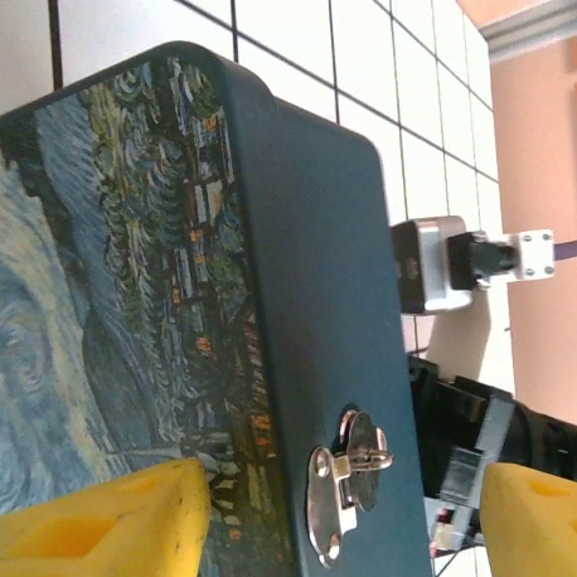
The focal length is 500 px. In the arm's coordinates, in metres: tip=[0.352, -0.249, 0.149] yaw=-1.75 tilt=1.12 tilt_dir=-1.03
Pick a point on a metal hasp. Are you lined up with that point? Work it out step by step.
Metal hasp: at (343, 478)
Spot straight below the gripper: (3, 444)
Offset right in the image ≈ 0.009 m
Offset up in the image ≈ 0.001 m
Image right, in the arm's axes = (cos(yaw), sin(yaw)) = (cos(-1.75), sin(-1.75)) = (-0.178, -0.984)
Image up, in the arm's axes = (-sin(yaw), cos(yaw)) = (0.984, -0.178)
Move = offset right × image right + offset up × image up = 0.009 × (-0.178, -0.984) + 0.001 × (0.984, -0.178) = (-0.001, -0.009) m
Goal = tip + move = (0.352, -0.249) + (-0.001, -0.009) = (0.351, -0.258) m
Length of the move = √((-0.001)² + (-0.009)²) = 0.009 m
Lined up (within 0.02 m)? 0.009 < 0.02, so yes
